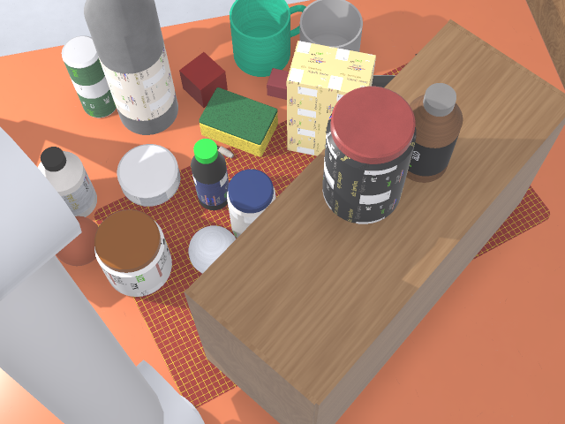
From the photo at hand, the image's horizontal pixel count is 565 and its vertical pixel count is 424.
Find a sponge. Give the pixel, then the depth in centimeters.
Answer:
(238, 121), 117.6 centimeters

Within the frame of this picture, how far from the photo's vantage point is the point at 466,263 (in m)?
1.09

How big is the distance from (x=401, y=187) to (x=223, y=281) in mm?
203

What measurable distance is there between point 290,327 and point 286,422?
0.710ft

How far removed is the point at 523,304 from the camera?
1099 mm

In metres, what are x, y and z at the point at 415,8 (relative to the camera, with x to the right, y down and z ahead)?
(0.210, -0.321, 1.310)

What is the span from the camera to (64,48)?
1.12 m

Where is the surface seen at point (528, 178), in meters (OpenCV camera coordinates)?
(0.308, -0.041, 1.038)

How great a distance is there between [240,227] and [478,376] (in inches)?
14.17

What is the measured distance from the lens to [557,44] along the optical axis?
4.513ft

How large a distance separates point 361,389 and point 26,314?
0.57 metres

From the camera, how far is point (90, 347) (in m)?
0.65

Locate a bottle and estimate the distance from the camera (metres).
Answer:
(434, 132), 0.809 metres

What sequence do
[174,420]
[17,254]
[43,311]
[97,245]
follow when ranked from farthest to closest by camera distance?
[97,245], [174,420], [43,311], [17,254]

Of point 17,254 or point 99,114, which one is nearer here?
point 17,254

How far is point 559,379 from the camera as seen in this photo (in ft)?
3.46

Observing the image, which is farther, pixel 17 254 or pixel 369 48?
pixel 369 48

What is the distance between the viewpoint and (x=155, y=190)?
3.731 ft

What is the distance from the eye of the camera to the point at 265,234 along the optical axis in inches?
34.22
